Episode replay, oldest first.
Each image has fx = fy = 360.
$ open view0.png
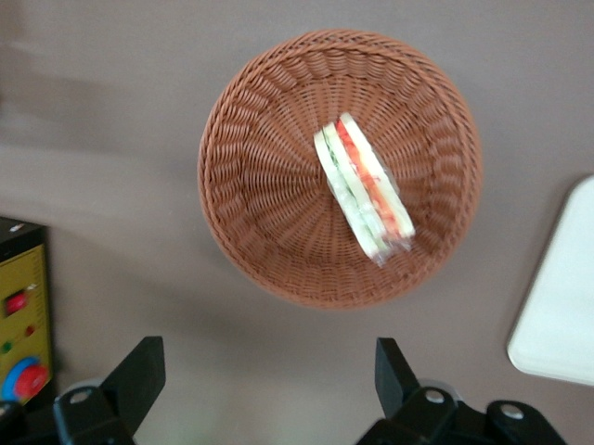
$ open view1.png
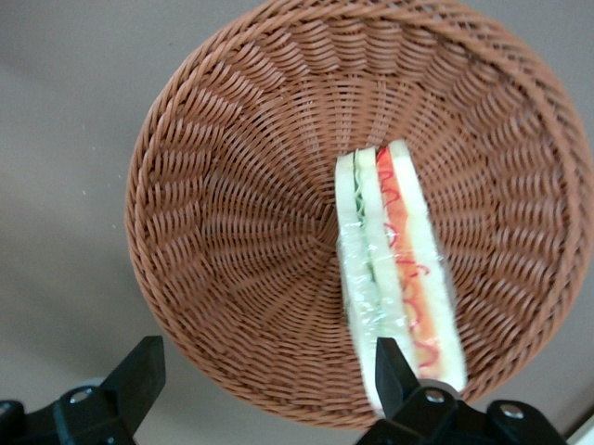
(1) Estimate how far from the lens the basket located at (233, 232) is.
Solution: ~28.1 centimetres
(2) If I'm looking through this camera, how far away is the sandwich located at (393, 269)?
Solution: ~19.5 centimetres
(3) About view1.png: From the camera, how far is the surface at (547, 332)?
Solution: ~22.9 centimetres
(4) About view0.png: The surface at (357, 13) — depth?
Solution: ~37.6 centimetres
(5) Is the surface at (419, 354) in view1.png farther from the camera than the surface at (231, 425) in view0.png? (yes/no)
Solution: no
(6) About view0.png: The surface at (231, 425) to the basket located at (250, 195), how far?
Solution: ~37.9 centimetres
